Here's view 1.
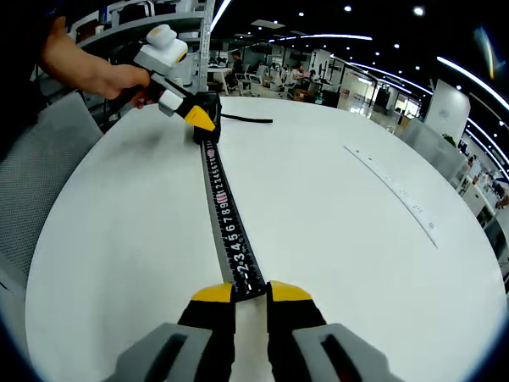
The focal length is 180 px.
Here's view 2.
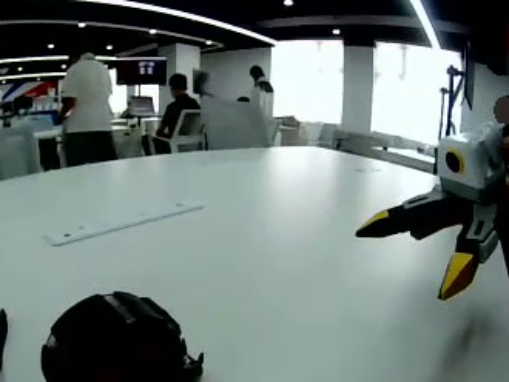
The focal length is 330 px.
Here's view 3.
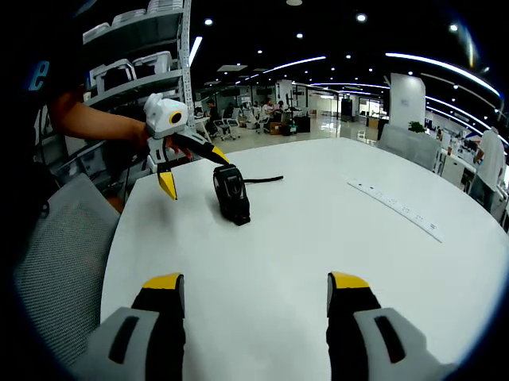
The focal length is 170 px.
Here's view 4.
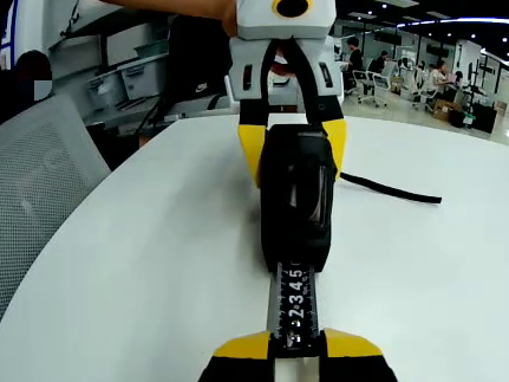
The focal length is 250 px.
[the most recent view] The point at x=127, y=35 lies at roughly 212.5 cm from the camera.
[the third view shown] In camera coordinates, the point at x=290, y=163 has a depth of 53.6 cm.
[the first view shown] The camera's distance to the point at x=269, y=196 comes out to 21.2 cm.
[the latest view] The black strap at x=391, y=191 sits 23.6 cm from the camera.
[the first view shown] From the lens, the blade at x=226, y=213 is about 16.9 cm away.
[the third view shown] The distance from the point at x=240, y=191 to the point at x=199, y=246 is 11.3 cm.
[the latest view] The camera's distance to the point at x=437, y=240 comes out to 17.3 cm.
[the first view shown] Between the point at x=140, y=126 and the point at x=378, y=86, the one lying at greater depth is the point at x=378, y=86.
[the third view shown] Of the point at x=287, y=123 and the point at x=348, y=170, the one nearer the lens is the point at x=348, y=170.
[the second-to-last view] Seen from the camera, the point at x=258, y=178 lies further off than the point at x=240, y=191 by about 16.1 cm.
